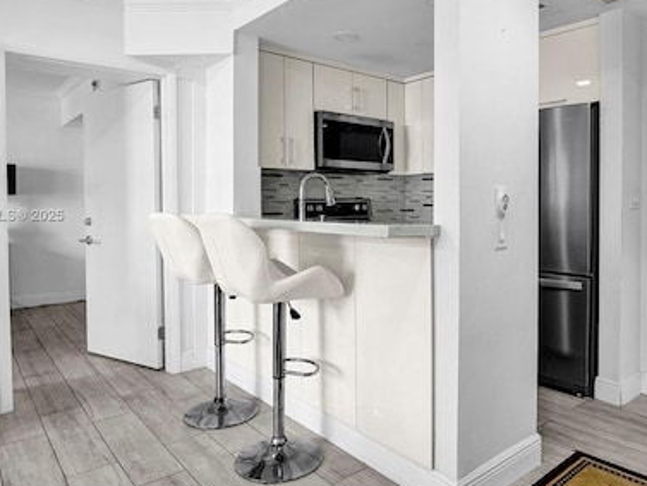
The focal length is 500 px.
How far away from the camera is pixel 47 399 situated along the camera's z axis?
11.0ft

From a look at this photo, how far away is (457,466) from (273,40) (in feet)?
9.30

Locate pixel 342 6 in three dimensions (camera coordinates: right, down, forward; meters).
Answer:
(0.11, -1.32, 2.74)

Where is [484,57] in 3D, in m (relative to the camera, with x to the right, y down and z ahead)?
(0.63, -0.73, 1.87)

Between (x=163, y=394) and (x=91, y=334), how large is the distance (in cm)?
128

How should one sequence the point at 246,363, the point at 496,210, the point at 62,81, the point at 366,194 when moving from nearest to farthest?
the point at 496,210 < the point at 246,363 < the point at 366,194 < the point at 62,81

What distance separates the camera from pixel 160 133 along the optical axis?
3.65 metres

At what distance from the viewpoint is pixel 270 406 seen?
3.06 m

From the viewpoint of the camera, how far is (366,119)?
13.3 feet

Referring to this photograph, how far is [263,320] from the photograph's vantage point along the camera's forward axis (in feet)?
10.3

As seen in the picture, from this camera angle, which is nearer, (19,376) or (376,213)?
(19,376)

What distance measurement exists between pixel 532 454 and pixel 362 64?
3.03 m

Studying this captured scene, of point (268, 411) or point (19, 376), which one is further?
point (19, 376)

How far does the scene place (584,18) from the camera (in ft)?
9.24

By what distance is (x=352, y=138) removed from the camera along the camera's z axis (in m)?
3.99

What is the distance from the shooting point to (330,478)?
2.23m

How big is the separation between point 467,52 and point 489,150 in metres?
0.39

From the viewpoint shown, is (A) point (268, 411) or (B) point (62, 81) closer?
(A) point (268, 411)

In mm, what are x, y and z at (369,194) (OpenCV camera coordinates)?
(446, -447, 4599)

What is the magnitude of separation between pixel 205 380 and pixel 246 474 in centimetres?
139

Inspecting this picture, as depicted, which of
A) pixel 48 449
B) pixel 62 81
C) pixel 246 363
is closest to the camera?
pixel 48 449

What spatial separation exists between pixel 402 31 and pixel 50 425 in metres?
3.02

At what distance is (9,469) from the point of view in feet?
8.22
